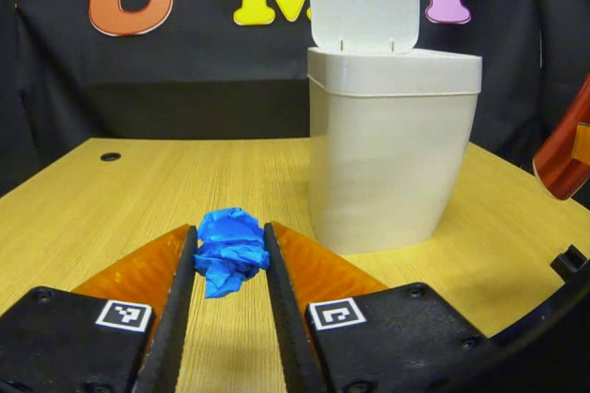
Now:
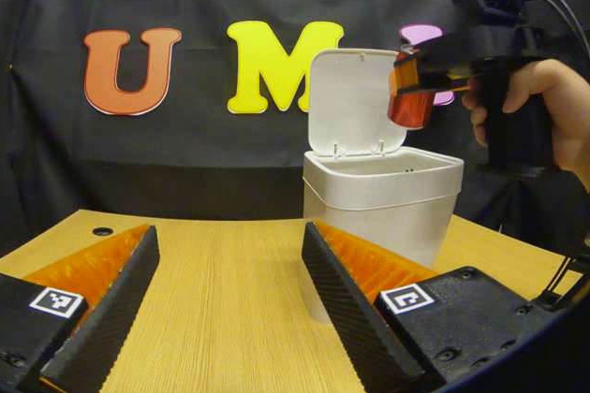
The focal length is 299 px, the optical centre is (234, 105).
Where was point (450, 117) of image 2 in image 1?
[466, 40]
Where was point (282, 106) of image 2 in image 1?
[290, 16]
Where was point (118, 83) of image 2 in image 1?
[122, 5]
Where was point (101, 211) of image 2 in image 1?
[111, 137]
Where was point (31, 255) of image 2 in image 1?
[40, 189]
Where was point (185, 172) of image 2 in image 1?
[194, 89]
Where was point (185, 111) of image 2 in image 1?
[191, 26]
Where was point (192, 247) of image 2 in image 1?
[199, 167]
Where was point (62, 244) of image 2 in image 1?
[73, 175]
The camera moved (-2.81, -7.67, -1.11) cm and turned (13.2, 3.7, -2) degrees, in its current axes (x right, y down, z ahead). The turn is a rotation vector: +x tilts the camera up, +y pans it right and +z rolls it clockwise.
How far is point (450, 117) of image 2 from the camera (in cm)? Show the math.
In image 1: (466, 40)
Lens distortion: too large to triangulate
Estimated depth ≈ 78.1 cm
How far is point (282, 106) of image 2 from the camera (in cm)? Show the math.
In image 1: (290, 16)
Lens distortion: too large to triangulate
Estimated depth ≈ 82.2 cm
